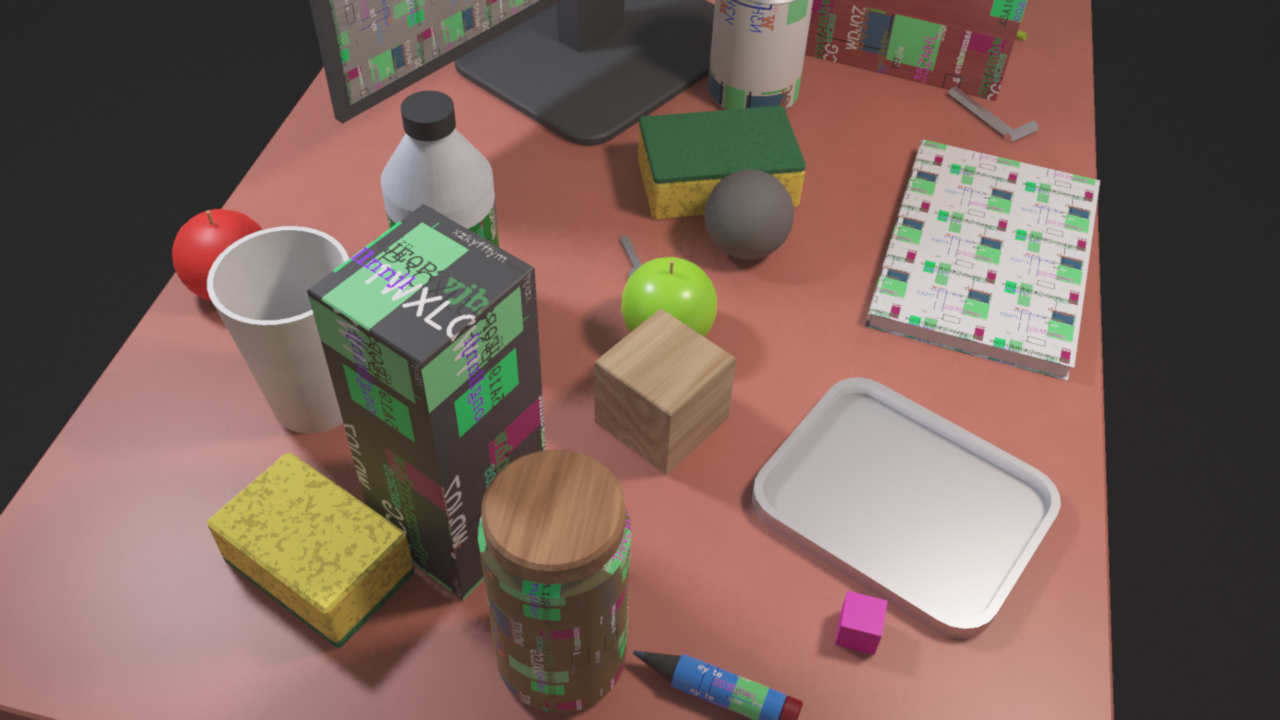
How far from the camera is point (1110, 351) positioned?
1972mm

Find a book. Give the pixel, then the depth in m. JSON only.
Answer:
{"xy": [989, 259], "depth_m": 0.804}

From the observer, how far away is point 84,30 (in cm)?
251.1

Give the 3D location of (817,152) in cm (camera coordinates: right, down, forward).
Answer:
(13.9, -16.2, 89.8)

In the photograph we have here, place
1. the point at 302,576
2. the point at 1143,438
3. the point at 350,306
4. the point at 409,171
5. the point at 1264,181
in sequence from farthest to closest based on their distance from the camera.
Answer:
1. the point at 1264,181
2. the point at 1143,438
3. the point at 409,171
4. the point at 302,576
5. the point at 350,306

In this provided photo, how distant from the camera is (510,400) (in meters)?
0.565

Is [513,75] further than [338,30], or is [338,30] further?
[513,75]

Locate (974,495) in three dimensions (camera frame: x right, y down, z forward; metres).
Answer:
(0.200, 0.081, 0.687)

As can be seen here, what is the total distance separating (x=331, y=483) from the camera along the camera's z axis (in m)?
0.635

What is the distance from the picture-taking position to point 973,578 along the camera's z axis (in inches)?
25.57

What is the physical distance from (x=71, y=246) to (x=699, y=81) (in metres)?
1.550

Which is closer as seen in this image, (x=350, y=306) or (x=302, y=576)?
(x=350, y=306)

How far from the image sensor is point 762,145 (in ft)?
2.750

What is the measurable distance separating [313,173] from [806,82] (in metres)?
0.405

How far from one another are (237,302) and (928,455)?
16.62 inches

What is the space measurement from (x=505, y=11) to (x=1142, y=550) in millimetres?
1325

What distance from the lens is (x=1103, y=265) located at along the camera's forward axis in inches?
83.11

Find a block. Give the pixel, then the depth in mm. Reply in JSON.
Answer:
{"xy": [663, 390], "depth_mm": 660}

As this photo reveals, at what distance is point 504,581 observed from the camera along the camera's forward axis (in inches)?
19.82
